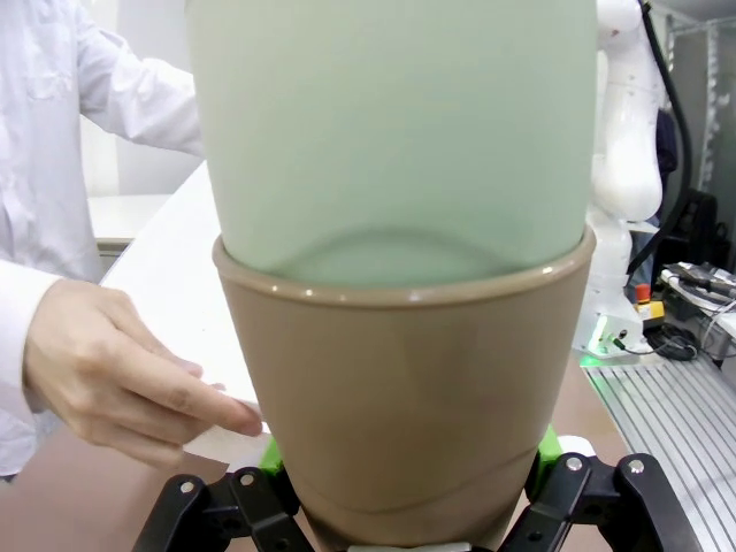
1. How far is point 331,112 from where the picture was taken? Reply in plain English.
Its depth is about 2.0 in.
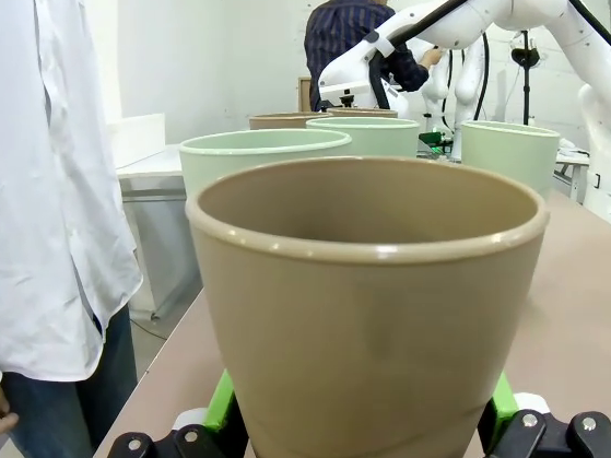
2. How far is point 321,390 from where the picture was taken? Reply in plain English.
Its depth is about 2.6 in.
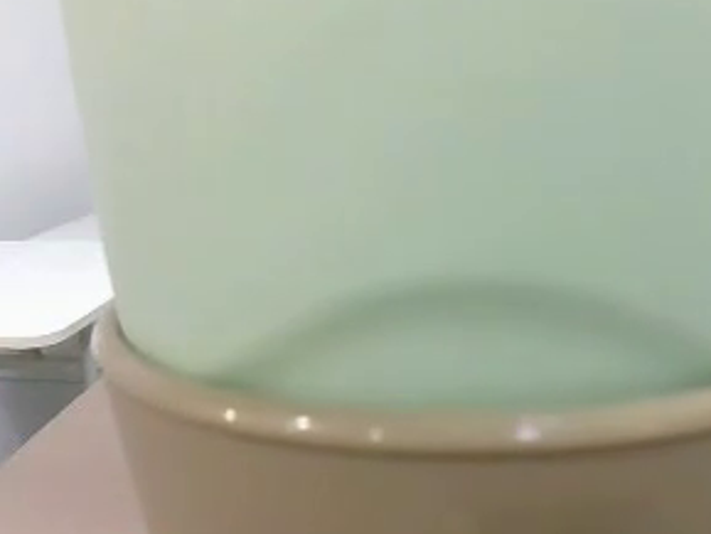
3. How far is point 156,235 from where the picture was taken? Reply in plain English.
Its depth is about 2.7 in.
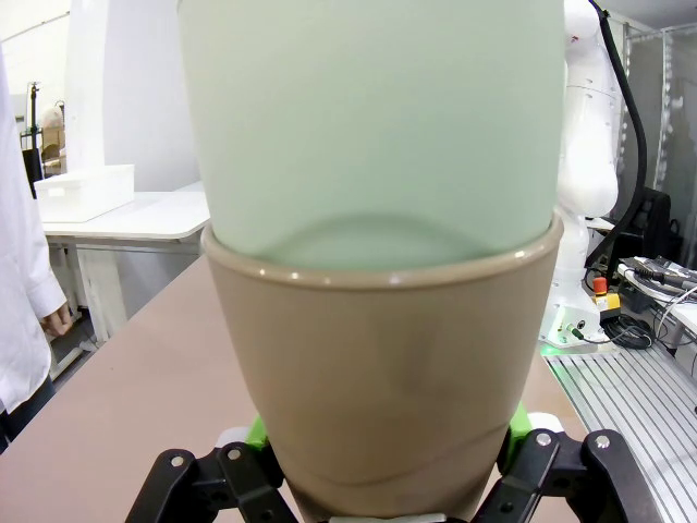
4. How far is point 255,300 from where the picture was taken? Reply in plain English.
Its depth is about 2.7 in.
